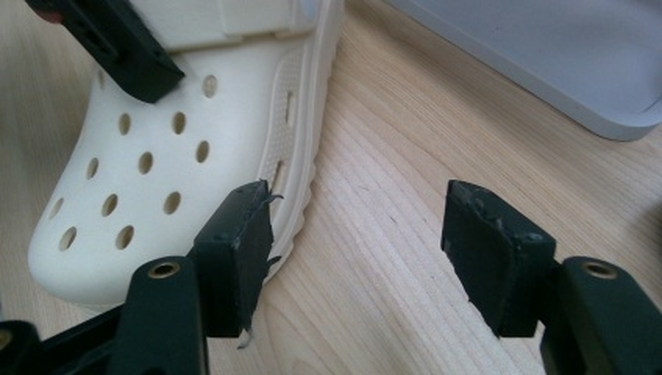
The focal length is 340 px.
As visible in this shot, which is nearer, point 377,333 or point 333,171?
point 377,333

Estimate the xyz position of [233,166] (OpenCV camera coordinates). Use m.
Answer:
(-0.043, -0.009, 0.151)

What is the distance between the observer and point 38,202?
0.731 ft

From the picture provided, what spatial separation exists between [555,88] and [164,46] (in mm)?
215

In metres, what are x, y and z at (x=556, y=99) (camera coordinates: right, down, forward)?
(0.139, -0.054, 0.206)

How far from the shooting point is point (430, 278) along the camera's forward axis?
0.170m

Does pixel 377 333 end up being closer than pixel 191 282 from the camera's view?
No

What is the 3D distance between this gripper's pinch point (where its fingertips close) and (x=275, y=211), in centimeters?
6.6

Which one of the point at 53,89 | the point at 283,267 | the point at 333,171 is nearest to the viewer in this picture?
the point at 283,267

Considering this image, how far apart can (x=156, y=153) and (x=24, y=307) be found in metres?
0.126

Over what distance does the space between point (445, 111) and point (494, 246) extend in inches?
6.42

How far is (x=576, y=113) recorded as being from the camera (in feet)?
0.659

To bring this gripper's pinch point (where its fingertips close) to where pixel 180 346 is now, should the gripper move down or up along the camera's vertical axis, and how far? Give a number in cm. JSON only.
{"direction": "down", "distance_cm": 1.8}

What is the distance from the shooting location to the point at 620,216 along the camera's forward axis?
0.574 feet

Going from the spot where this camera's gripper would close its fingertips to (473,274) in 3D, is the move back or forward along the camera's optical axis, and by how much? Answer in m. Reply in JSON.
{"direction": "back", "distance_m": 0.029}

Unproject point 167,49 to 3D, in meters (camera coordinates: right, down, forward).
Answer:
(-0.070, -0.059, 0.145)

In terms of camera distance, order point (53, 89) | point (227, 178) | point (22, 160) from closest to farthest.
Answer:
point (227, 178) → point (22, 160) → point (53, 89)

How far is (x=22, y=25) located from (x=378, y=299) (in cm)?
41.8

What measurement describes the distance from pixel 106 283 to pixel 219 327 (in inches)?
3.95

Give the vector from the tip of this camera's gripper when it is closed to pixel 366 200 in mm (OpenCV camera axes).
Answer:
(12, 1, 83)

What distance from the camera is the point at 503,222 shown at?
0.243 ft

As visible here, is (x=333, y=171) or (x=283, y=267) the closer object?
(x=283, y=267)

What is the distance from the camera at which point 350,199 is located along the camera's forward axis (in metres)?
0.197

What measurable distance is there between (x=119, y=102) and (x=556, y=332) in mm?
189

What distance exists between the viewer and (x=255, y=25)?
146mm

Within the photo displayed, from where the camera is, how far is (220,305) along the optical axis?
0.234ft

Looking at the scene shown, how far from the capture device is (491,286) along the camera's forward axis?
3.02 inches
